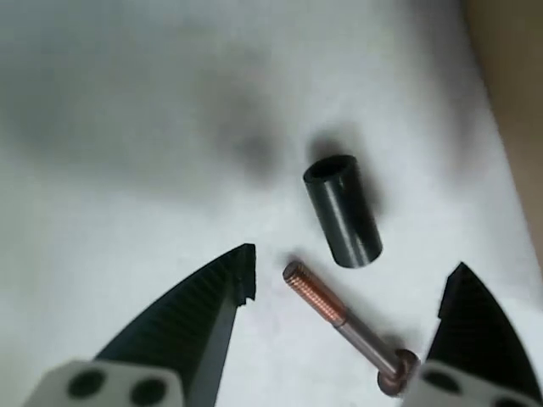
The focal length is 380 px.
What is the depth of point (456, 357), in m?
0.08
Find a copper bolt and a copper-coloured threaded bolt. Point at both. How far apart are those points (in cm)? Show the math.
Copper bolt: at (394, 365), depth ~ 15.4 cm
Copper-coloured threaded bolt: at (299, 275), depth ~ 14.0 cm
Difference in the image plane ~ 5.5 cm
Depth difference = 15.4 - 14.0 = 1.4 cm
Straight-line distance = sqrt(difference in the image plane**2 + depth difference**2) = sqrt(5.5**2 + 1.4**2) = 5.7 cm
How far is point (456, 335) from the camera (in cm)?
8.8
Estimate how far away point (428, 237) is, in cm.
14.0
